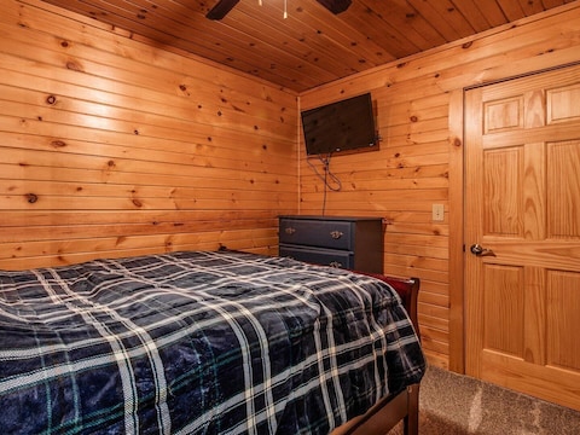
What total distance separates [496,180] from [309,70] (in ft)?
5.48

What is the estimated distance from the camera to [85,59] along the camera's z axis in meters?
2.06

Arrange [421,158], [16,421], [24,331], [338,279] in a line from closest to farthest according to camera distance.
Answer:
1. [16,421]
2. [24,331]
3. [338,279]
4. [421,158]

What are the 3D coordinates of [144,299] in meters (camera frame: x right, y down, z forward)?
(-0.51, 0.28, 1.15)

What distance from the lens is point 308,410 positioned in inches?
44.4

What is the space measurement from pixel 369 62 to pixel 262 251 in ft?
6.08

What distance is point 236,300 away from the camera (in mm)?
1162

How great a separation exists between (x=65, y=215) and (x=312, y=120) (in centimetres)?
221

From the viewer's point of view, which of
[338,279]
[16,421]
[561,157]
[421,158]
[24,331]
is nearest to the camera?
[16,421]

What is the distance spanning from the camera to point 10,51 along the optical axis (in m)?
1.77

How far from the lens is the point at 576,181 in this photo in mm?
2229

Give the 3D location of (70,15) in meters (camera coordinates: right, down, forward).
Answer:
(-1.34, -1.24, 1.99)

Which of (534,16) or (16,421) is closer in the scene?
(16,421)

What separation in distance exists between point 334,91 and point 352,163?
0.71m

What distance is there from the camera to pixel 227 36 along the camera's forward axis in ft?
7.94

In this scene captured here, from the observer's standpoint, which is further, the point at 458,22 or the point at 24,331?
the point at 458,22

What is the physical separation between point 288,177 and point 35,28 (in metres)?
2.28

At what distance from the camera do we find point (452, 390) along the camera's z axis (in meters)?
2.39

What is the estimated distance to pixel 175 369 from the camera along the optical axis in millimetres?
839

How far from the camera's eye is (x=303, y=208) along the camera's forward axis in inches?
140

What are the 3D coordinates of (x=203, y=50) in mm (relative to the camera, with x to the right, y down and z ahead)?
(-665, -1272, 2593)

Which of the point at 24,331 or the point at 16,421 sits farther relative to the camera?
the point at 24,331

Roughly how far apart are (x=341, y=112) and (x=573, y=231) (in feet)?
5.80
